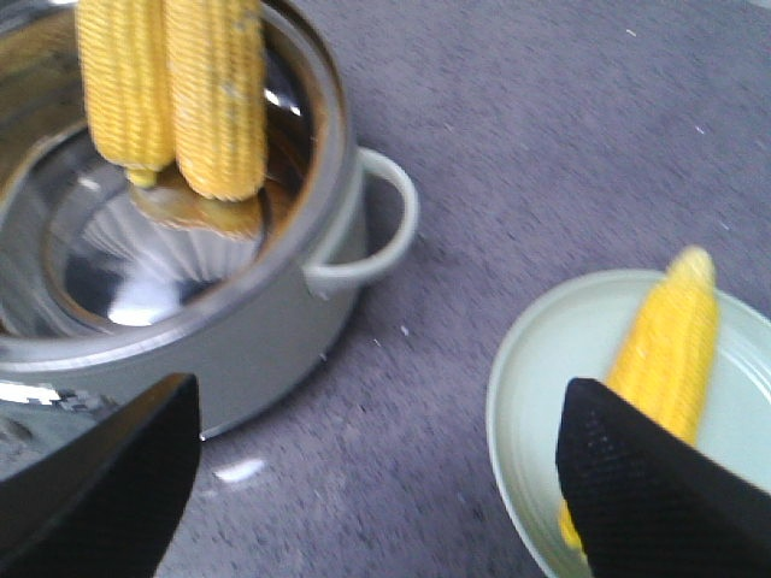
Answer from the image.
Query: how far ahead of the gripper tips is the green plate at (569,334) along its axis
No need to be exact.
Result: 0.22m
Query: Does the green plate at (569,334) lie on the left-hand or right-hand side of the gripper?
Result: Right
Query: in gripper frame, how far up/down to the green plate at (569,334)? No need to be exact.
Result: Down: 0.10m
